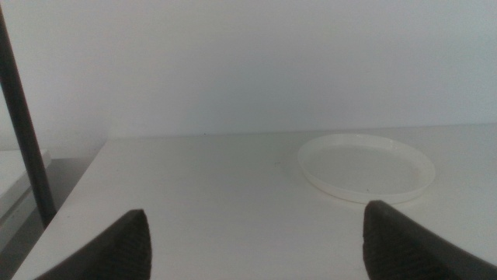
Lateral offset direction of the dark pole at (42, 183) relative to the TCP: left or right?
left
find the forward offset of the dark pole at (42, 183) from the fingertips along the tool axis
28.6 cm
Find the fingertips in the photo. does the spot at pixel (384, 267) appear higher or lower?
lower
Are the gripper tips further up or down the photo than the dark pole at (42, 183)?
down
